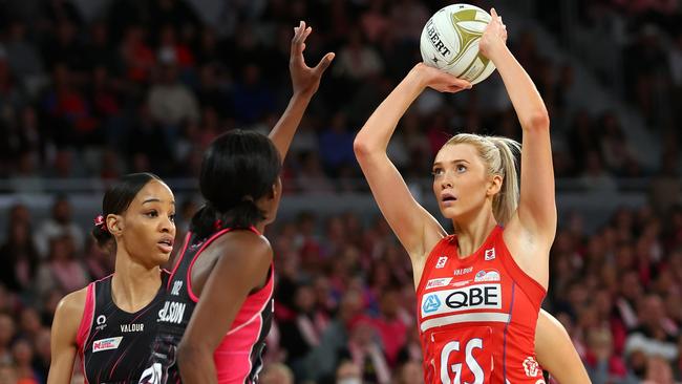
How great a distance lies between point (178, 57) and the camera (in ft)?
97.9

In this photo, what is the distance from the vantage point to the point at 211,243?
7.88m

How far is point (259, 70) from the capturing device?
30.3 m

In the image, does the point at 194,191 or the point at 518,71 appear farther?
the point at 194,191

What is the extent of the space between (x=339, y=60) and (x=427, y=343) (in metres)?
21.8

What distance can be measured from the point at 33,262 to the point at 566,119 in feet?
43.3

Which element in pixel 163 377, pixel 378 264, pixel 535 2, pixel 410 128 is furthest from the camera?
pixel 535 2

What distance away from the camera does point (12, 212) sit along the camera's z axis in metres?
22.4

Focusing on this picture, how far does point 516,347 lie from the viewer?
9234 mm

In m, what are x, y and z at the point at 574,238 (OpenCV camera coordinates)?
(2.71, 0.54, 27.09)

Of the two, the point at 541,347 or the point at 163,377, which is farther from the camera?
the point at 541,347

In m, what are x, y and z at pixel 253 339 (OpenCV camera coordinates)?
(-0.30, 0.51, 7.99)

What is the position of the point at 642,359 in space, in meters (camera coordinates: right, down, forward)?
(2.95, 1.64, 22.83)

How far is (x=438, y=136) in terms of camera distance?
29.2 meters

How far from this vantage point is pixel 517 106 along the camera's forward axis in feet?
30.8

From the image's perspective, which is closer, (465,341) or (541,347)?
(465,341)

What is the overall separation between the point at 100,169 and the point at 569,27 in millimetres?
12512

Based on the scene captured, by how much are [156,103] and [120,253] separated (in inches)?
695

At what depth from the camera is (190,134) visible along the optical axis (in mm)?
27219

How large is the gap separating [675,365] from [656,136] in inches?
471

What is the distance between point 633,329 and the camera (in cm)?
2417

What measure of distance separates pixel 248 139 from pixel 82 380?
8.23 m

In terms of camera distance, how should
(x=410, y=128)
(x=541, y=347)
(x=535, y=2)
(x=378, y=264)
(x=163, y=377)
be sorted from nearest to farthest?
(x=163, y=377)
(x=541, y=347)
(x=378, y=264)
(x=410, y=128)
(x=535, y=2)
